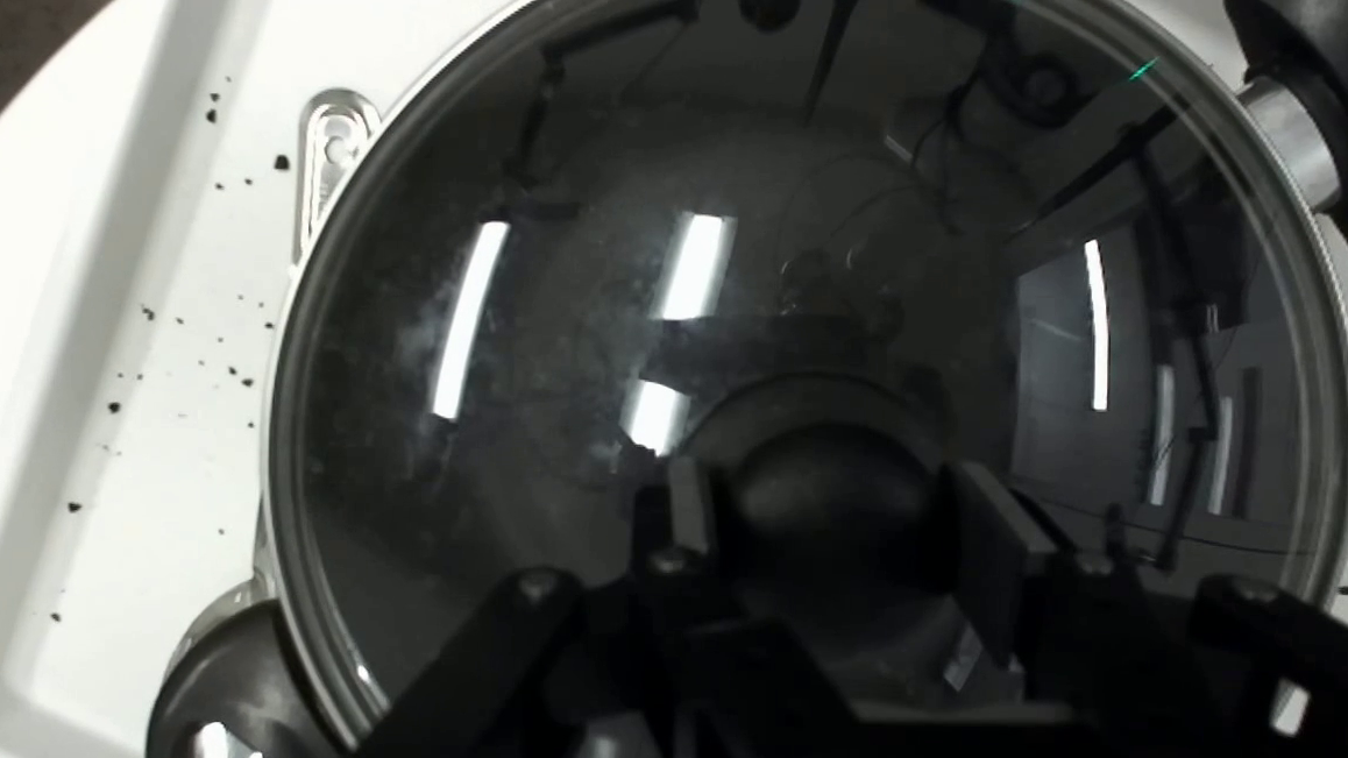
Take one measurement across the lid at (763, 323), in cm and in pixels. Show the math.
Actual size: about 24.3 cm
Edges: (275, 393), (1319, 244)
Apparent size = sqrt((1319 - 275)^2 + (393 - 244)^2) = 1055 px
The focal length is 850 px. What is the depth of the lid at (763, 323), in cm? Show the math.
Distance from the camera = focal length * actual size / apparent size = 850 * 24.3 / 1055 = 19.6 cm
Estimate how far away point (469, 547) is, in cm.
21.0
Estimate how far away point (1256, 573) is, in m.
0.20
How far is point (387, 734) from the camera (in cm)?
9.2
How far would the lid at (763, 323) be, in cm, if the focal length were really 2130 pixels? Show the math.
Distance from the camera = focal length * actual size / apparent size = 2130 * 24.3 / 1055 = 49.1 cm
